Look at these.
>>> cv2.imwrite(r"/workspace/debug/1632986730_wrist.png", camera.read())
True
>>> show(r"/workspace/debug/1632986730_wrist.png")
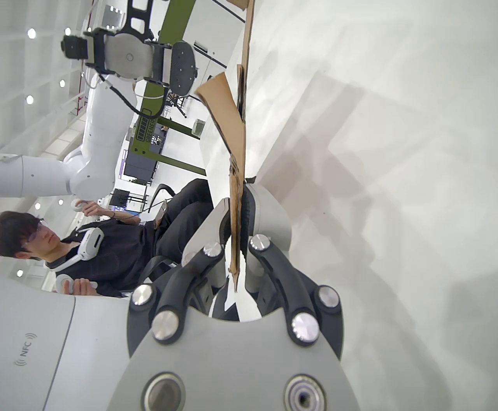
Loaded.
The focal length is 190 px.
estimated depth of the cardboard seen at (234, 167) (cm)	10.3
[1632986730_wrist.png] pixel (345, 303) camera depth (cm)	12.9
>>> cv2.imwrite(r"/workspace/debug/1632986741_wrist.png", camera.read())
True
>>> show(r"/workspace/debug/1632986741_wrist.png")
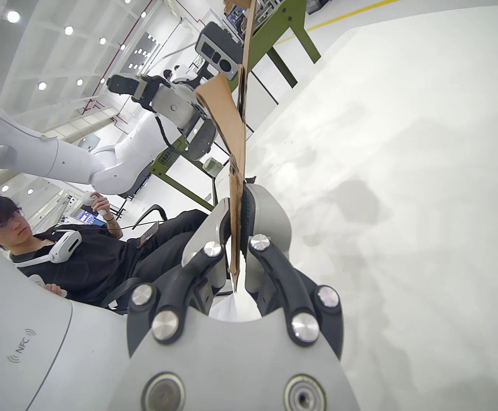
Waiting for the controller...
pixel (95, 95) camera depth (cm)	534.6
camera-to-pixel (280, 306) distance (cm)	6.8
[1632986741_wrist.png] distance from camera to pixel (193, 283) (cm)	7.4
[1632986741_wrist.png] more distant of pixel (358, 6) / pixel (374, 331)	pixel (358, 6)
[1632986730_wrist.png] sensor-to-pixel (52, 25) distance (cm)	376.6
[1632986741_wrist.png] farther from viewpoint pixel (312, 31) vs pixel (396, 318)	pixel (312, 31)
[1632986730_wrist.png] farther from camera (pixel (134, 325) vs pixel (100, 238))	pixel (100, 238)
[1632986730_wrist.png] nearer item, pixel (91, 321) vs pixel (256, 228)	pixel (256, 228)
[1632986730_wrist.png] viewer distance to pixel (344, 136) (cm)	15.5
